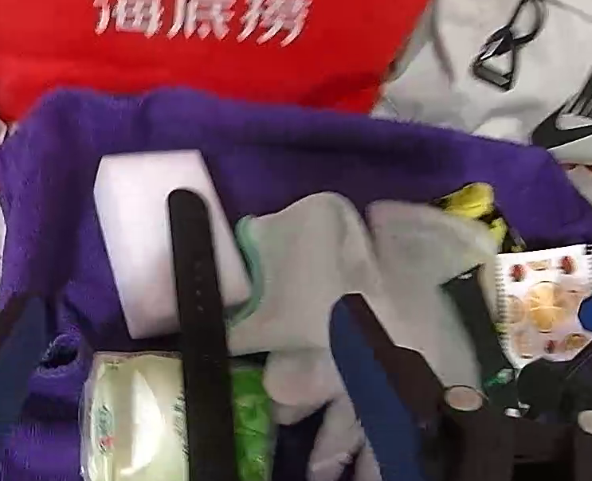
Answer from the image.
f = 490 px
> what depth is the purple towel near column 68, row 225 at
approx. 8.1 inches
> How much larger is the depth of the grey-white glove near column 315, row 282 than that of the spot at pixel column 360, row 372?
approx. 3.5 inches
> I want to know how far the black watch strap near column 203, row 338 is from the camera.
approx. 7.2 inches
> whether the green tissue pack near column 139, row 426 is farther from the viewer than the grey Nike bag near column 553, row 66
no
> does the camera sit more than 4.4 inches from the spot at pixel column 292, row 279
yes
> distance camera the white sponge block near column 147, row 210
approx. 7.9 inches
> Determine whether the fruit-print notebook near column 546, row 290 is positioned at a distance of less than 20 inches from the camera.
yes
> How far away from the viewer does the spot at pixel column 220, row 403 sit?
approx. 6.9 inches
